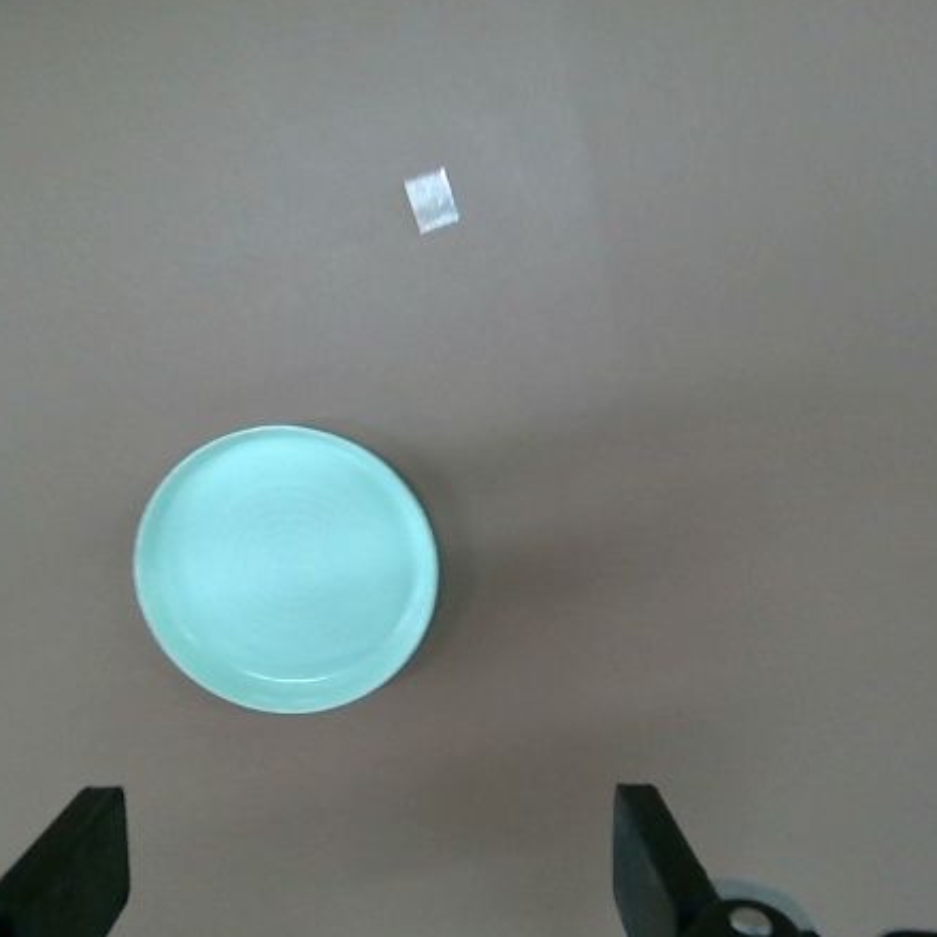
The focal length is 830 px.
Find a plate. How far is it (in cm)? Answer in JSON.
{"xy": [286, 573], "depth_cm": 51.9}
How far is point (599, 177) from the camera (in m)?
0.466
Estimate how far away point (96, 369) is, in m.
0.494
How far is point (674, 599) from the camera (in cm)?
52.7
